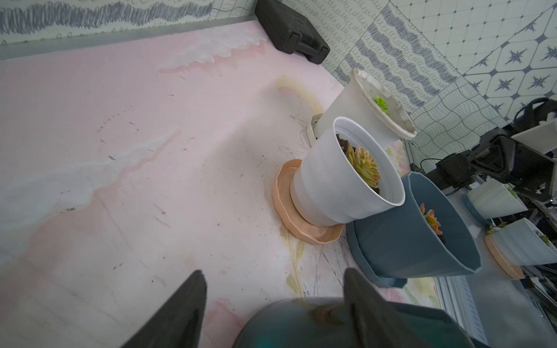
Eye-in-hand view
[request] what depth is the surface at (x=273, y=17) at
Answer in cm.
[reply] The surface at (x=273, y=17) sits about 59.5 cm away.
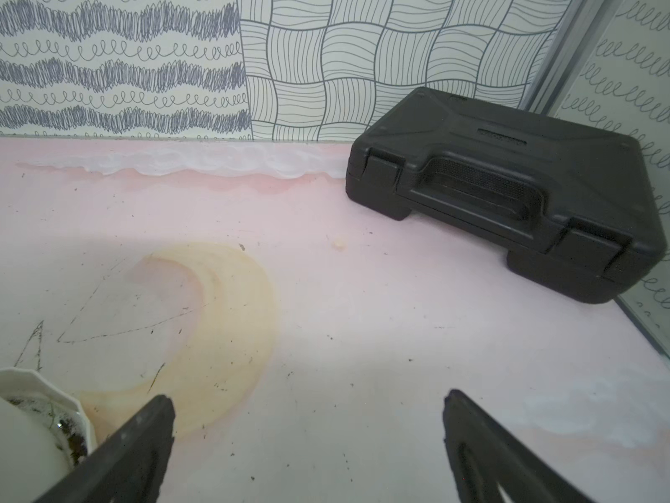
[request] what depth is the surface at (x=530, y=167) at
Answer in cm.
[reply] The surface at (x=530, y=167) sits about 25.7 cm away.
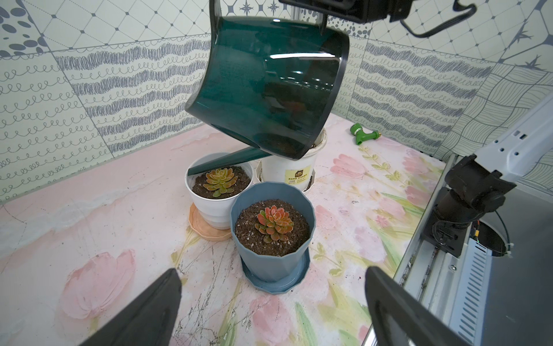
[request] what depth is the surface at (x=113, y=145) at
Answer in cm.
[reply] The surface at (x=113, y=145) sits about 58.7 cm away.
